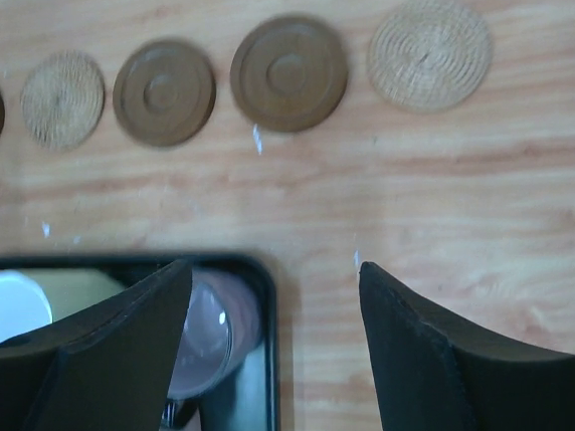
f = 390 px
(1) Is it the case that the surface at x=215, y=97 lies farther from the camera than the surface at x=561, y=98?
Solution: yes
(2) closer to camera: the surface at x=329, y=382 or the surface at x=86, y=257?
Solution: the surface at x=329, y=382
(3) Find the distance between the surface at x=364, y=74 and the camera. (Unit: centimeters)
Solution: 34.8 centimeters
